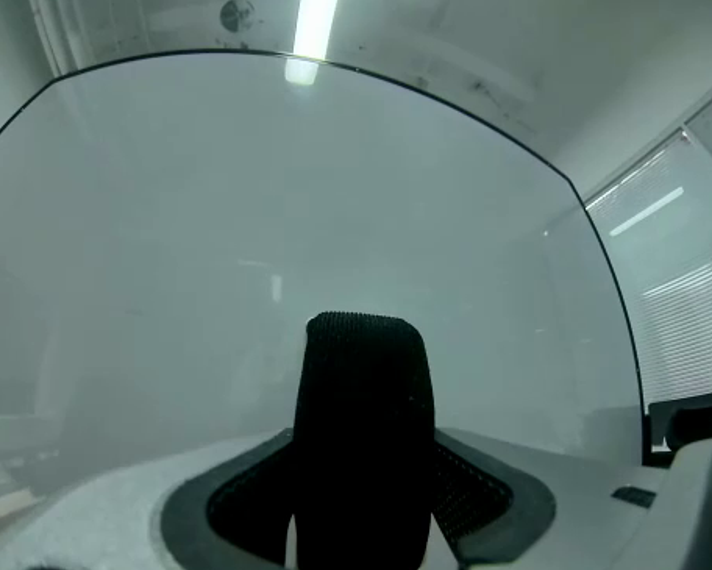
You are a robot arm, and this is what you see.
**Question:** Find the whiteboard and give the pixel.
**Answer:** (252,231)

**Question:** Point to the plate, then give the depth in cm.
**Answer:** I'd need a view that shows the plate, and this one doesn't.

